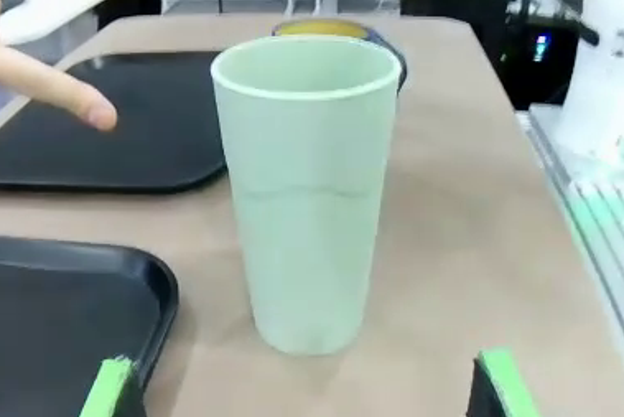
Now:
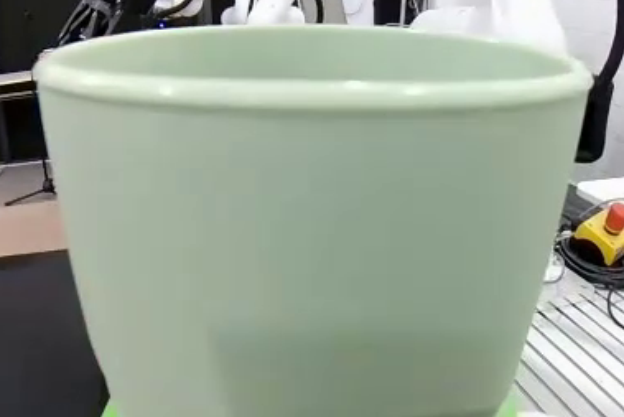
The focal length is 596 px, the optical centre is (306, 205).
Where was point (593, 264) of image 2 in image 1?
out of view
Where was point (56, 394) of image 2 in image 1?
[183, 155]
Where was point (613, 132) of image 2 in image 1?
out of view
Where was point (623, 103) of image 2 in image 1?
out of view
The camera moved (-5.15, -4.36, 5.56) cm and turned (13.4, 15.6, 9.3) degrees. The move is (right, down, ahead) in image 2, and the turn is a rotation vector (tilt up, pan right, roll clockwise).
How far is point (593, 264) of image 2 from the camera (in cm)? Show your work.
Same point in image 1: out of view, so can't triangulate
Estimated depth ≈ 87.7 cm
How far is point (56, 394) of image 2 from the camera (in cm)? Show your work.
Same point in image 1: (183, 155)
Lens distortion: too large to triangulate
Estimated depth ≈ 42.0 cm
